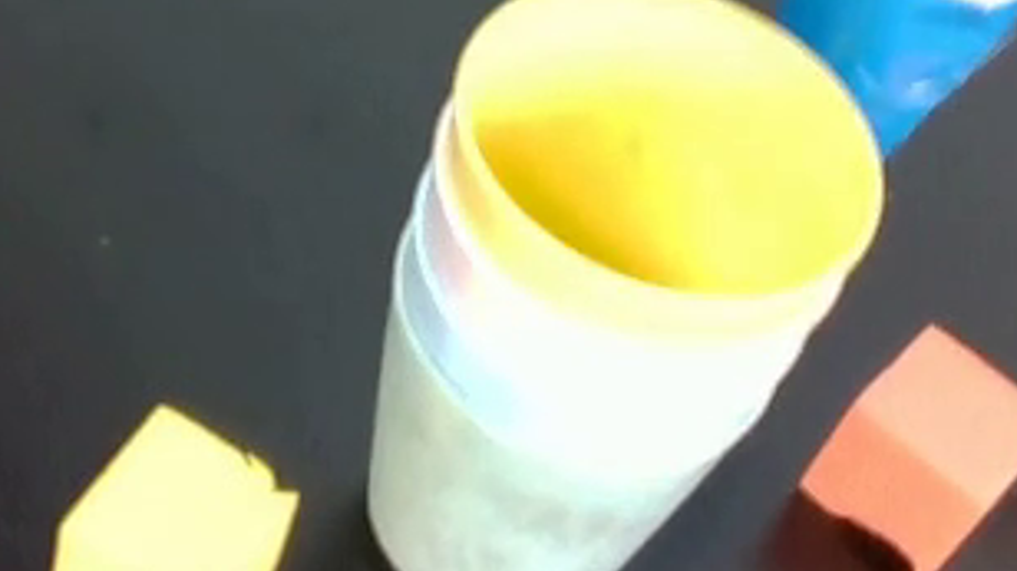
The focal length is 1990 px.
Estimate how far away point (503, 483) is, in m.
0.37
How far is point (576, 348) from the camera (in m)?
0.34
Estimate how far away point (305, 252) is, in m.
0.47
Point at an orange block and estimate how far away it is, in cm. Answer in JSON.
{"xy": [946, 434], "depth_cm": 43.6}
